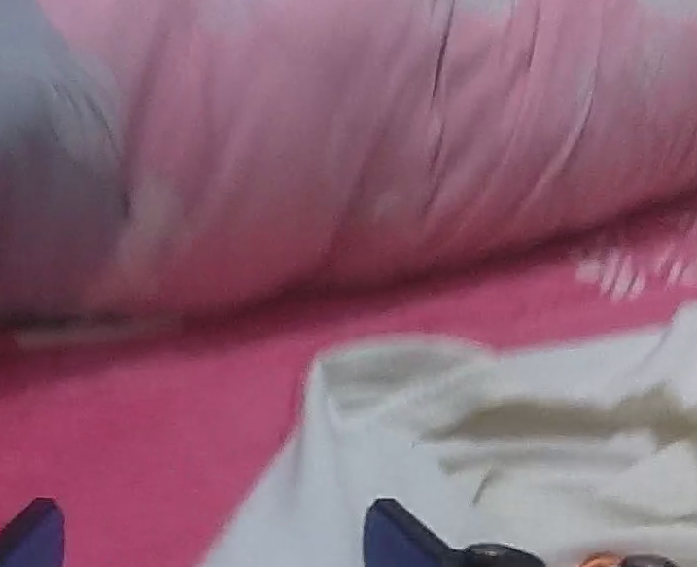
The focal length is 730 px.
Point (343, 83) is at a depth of 35.2 cm.
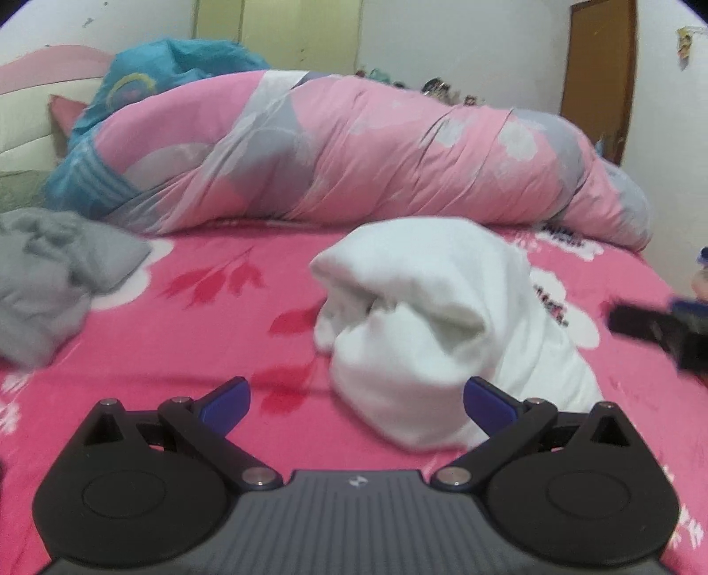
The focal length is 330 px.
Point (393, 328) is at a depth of 21.7 cm.
